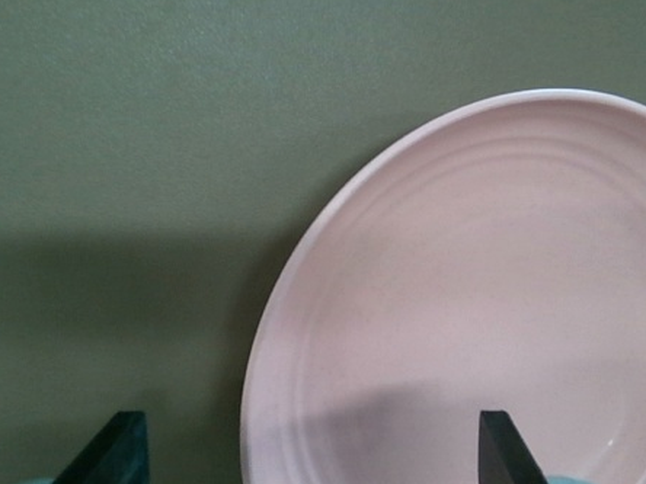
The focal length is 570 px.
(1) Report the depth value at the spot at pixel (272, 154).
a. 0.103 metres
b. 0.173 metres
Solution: b.
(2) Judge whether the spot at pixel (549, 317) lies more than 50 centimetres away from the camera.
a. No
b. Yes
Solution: a.
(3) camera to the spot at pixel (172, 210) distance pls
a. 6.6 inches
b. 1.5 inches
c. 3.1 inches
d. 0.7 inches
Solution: a.
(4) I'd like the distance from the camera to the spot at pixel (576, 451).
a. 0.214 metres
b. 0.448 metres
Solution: a.
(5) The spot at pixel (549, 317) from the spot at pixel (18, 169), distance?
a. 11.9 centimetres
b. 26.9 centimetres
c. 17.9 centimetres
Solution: c.
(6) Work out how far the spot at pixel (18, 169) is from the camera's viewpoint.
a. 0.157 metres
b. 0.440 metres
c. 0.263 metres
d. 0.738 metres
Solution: a.
